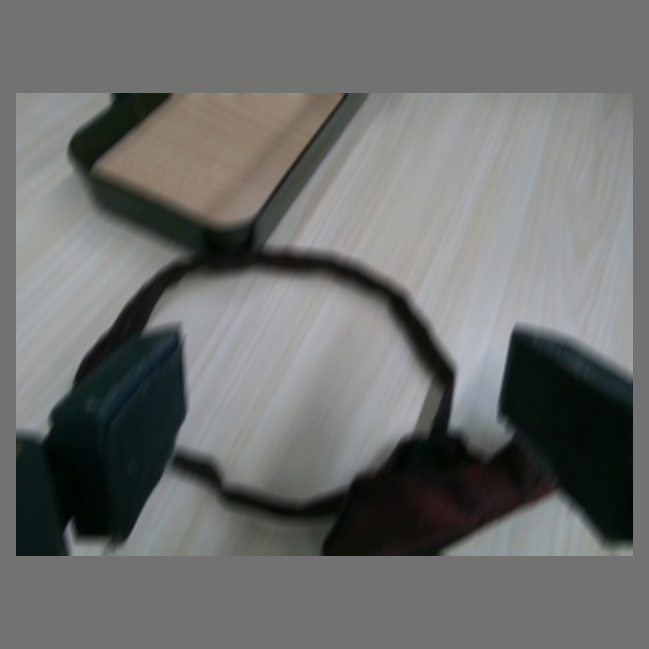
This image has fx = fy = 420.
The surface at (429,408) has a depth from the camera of 18.8 centimeters.
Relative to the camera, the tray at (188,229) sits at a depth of 18.7 centimeters.
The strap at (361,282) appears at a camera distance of 21.0 centimeters.
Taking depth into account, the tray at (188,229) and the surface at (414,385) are 12.4 centimeters apart.
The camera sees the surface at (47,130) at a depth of 22.9 centimeters.
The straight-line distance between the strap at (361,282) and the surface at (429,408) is 6.8 centimeters.
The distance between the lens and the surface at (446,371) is 19.0 centimeters.
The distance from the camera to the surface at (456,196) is 25.5 centimeters.
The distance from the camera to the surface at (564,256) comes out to 24.6 centimeters.
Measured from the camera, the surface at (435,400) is 19.0 centimeters away.
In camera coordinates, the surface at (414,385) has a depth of 19.2 centimeters.
